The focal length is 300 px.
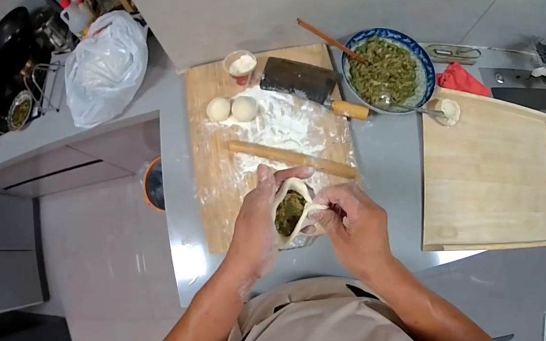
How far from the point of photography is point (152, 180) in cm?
118.6

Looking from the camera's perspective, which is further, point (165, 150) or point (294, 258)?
point (165, 150)

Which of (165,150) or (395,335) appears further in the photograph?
(165,150)

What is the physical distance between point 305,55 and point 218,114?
0.839 ft

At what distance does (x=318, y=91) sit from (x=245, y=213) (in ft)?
1.414

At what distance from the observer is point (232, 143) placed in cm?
65.8

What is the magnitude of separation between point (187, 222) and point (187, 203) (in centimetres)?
4.4

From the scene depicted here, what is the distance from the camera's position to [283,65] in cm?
69.4

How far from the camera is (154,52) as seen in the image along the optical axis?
747 mm

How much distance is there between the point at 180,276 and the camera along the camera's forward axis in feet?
2.116

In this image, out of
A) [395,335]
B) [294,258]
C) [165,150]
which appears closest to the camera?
[395,335]

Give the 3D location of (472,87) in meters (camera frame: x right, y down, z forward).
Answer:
(0.533, -0.237, 0.670)

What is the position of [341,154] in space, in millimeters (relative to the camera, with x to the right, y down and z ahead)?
(149, -35, 650)

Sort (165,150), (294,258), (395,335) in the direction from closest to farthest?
(395,335), (294,258), (165,150)

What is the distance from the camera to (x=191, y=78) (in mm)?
716

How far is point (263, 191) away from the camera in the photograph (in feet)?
1.090

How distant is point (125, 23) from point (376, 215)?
0.740 m

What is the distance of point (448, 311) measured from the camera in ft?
1.065

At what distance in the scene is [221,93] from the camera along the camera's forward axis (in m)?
0.703

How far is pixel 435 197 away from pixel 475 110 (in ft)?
0.905

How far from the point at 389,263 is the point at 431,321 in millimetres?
105

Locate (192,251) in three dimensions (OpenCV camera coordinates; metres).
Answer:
(-0.188, 0.183, 0.662)

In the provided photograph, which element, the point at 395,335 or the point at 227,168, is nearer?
the point at 395,335
